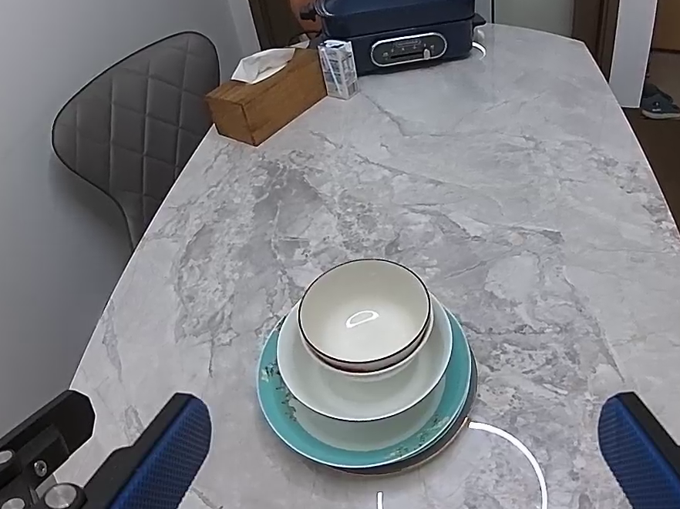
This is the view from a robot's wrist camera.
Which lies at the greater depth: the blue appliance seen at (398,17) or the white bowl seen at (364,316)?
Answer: the blue appliance
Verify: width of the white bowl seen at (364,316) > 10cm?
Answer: yes
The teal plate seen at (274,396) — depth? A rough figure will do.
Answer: 45cm
